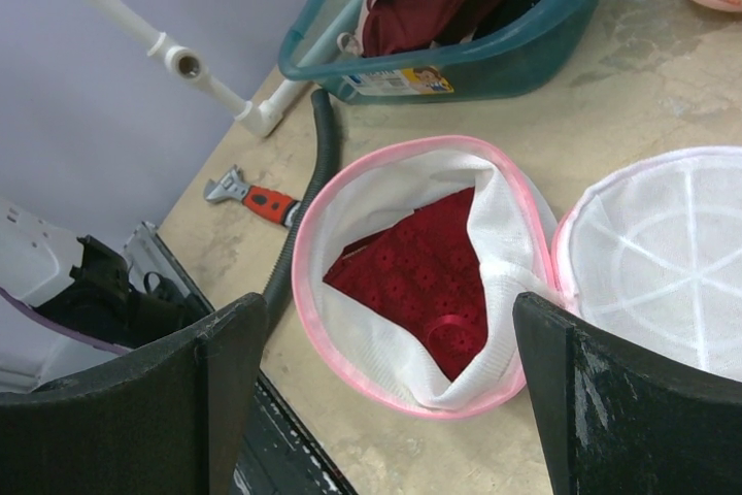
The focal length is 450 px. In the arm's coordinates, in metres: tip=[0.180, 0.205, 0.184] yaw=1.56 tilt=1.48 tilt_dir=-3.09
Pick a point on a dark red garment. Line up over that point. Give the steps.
Dark red garment: pixel (406, 23)
Spot straight below the gripper: (556, 408)
Error right in the image ≈ -0.044 m
Error up in the image ≈ 0.333 m
Image right, in the arm's axes = (cos(yaw), sin(yaw)) = (cos(1.56), sin(1.56)) = (0.011, 1.000)
Image up, in the arm's axes = (-sin(yaw), cos(yaw)) = (-1.000, 0.011)
Move = error right * image right + error up * image up = -0.044 * (0.011, 1.000) + 0.333 * (-1.000, 0.011) = (-0.333, -0.040) m
Goal = tip + move = (0.180, 0.205) + (-0.333, -0.040) = (-0.153, 0.165) m
Distance to move = sqrt((-0.333)^2 + (-0.040)^2) = 0.335 m
Lined up to begin with (within 0.02 m)? 0.335 >= 0.02, so no
